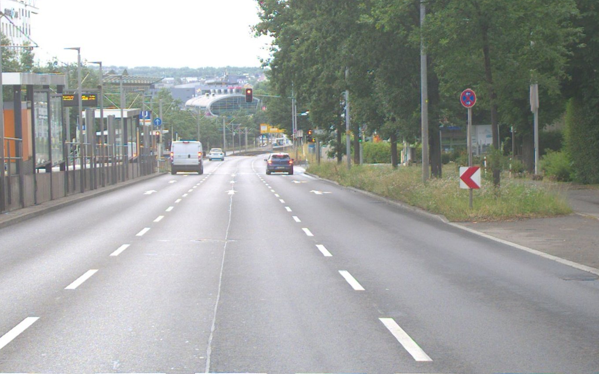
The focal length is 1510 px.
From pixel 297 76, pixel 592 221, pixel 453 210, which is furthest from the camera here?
pixel 297 76

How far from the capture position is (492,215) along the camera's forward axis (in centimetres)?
3453

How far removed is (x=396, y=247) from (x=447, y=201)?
1152cm

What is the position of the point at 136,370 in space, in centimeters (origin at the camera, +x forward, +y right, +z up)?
(1086, -117, -131)

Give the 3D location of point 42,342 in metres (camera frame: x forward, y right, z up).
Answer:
(12.37, -2.11, -1.27)

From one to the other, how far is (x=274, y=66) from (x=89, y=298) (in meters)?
63.5

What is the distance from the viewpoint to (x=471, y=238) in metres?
28.2

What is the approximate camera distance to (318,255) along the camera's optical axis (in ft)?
78.1

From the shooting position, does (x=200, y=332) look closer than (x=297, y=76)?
Yes

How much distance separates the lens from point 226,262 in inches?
857

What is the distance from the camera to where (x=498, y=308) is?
1572 centimetres

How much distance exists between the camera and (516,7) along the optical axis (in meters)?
35.3

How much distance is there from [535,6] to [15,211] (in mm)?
13125

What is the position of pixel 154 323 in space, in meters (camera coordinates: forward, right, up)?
(13.87, -1.32, -1.24)

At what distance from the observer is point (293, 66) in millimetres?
79552

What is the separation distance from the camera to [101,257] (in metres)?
22.8

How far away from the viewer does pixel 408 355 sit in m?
11.9

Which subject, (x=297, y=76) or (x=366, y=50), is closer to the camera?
(x=366, y=50)

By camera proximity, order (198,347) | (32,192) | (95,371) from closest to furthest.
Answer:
(95,371) → (198,347) → (32,192)

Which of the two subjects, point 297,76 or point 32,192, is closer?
point 32,192

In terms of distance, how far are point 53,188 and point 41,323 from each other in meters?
28.7

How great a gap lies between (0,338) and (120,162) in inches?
2025

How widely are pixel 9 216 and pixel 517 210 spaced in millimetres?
11555
